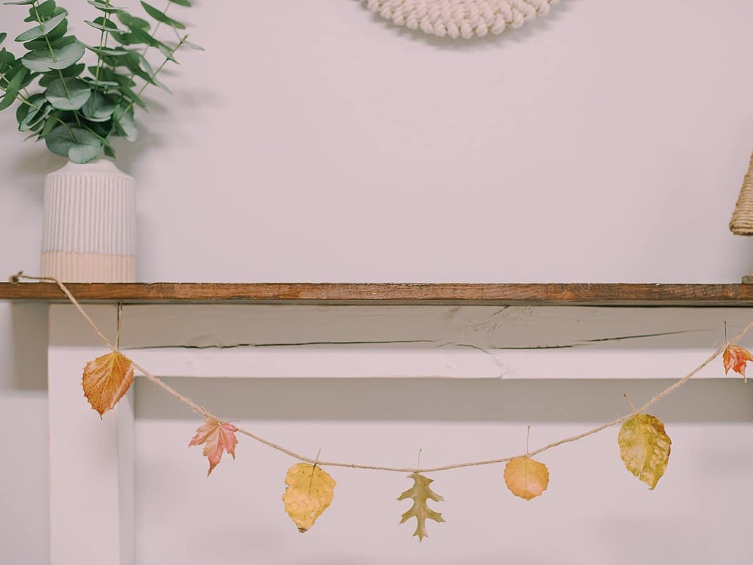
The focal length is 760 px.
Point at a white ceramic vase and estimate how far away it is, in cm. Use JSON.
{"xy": [89, 224], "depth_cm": 104.9}
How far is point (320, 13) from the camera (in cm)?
120.8
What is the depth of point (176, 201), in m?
1.20
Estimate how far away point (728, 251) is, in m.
1.18
